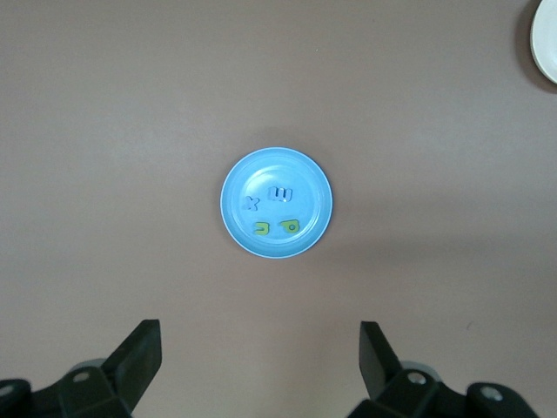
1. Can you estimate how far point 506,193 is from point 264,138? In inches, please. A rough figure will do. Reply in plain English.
In the real scene, point 264,138 and point 506,193 are separated by 18 inches, point to point.
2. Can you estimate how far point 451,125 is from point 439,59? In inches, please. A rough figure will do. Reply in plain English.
In the real scene, point 439,59 and point 451,125 are separated by 5 inches, point to point.
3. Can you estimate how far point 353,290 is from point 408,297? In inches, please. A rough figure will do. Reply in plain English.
In the real scene, point 408,297 and point 353,290 are separated by 4 inches, point to point.
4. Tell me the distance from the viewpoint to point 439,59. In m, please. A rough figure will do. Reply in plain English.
The z-distance from the camera to point 439,59 is 0.60 metres.
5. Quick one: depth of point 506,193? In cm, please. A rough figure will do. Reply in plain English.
The estimated depth of point 506,193 from the camera is 63 centimetres.
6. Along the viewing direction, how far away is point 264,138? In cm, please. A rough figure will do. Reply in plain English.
In camera coordinates, point 264,138 has a depth of 61 centimetres.
